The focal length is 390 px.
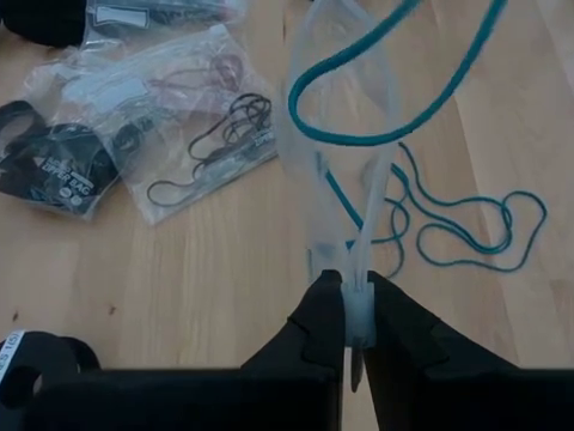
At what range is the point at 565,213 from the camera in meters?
0.326

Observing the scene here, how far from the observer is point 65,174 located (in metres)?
0.317

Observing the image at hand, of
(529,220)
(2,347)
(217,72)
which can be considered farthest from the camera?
(217,72)

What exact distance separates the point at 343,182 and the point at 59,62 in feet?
1.009

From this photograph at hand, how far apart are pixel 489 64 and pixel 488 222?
188mm

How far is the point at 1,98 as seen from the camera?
15.51 inches

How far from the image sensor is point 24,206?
0.346m

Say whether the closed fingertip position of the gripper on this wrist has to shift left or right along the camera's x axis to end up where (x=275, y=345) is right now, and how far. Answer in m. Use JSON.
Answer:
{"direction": "left", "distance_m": 0.021}

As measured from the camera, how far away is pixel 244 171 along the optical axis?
0.352 metres

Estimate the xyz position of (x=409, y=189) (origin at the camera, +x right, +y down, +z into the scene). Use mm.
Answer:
(111, -23, 341)

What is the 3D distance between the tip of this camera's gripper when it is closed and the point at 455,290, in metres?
0.231

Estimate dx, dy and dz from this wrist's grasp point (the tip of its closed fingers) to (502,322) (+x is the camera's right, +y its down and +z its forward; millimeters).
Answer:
(152, 65, 184)

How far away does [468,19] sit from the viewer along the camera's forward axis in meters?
0.425

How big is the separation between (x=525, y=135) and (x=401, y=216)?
6.25 inches

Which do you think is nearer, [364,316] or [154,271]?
[364,316]

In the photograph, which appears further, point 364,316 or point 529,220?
point 529,220

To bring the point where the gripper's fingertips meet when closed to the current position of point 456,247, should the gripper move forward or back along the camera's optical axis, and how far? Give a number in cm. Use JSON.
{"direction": "forward", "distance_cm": 21.0}

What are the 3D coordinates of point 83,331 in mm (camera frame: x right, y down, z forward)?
(-153, 87, 303)

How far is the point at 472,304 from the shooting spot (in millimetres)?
298

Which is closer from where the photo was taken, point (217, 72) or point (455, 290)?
point (455, 290)

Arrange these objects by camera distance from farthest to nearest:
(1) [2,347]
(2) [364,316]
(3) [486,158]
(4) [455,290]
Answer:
(3) [486,158], (4) [455,290], (1) [2,347], (2) [364,316]

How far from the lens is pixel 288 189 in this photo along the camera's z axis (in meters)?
0.344

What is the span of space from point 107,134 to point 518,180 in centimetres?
36.7

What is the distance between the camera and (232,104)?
1.221 ft

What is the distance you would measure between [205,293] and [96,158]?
141 mm

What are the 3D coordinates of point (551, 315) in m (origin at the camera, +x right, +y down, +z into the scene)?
(0.213, 0.081, 0.292)

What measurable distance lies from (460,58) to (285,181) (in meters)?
0.241
